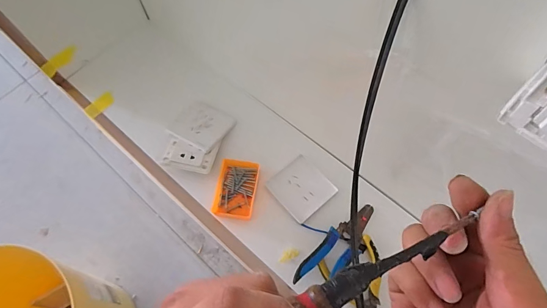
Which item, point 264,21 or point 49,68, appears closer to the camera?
point 49,68

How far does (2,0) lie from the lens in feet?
1.71

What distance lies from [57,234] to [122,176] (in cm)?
17.5

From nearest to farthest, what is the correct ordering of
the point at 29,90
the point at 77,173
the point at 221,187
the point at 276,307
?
the point at 276,307 < the point at 221,187 < the point at 77,173 < the point at 29,90

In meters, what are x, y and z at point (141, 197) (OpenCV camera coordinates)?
(-0.297, 0.097, 0.774)

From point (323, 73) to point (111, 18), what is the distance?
0.47 metres

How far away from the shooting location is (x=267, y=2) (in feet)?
2.49

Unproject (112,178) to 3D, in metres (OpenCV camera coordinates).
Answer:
(-0.376, 0.058, 0.803)

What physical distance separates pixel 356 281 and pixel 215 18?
678 mm

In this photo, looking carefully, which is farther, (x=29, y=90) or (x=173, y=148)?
(x=29, y=90)

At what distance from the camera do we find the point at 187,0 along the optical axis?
0.70 meters

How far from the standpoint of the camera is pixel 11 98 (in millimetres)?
887

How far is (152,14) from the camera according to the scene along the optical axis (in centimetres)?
69.9

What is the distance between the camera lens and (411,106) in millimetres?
361

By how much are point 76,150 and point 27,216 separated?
6.99 inches

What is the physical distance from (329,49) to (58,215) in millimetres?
724

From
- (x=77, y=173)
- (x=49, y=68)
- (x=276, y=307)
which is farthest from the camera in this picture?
(x=77, y=173)

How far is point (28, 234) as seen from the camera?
28.50 inches

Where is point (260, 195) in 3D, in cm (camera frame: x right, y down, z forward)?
(-2.1, 6.8, 56.2)

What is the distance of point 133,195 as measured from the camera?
0.78 meters

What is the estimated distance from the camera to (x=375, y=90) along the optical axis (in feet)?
1.04

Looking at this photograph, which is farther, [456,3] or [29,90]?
[29,90]

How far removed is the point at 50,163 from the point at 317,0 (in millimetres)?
734
